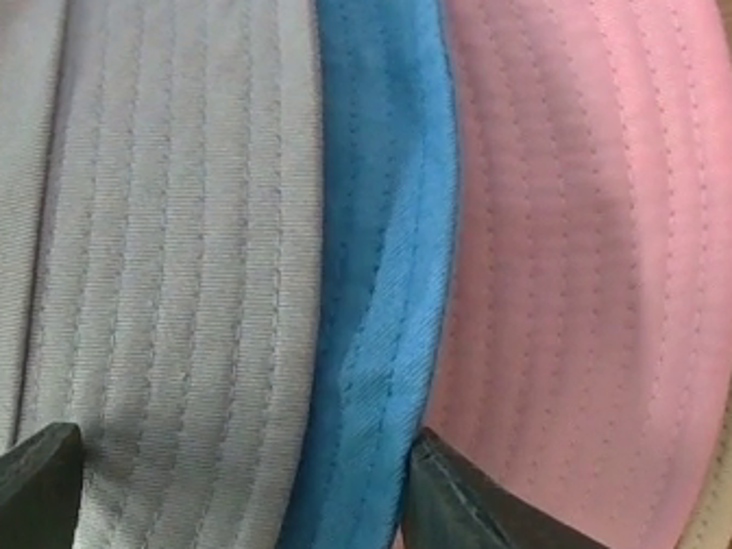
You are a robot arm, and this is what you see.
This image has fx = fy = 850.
[request] A horizontal scan of the image sees the blue hat at pixel column 384, row 70 before the pink brim at pixel column 593, row 321. At which edge, right or left, does the scan finish? Format: JSON
[reply] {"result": "right"}
[request] Would moving the blue hat at pixel column 384, row 70 rightward in the camera view bring it horizontally closer to the pink brim at pixel column 593, row 321? Format: JSON
[reply] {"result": "yes"}
[request] Reading the photo as a north-up map, which of the pink brim at pixel column 593, row 321 or the blue hat at pixel column 384, row 70 would you reach first when walking in from its southern edge? Format: JSON
[reply] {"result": "the pink brim"}
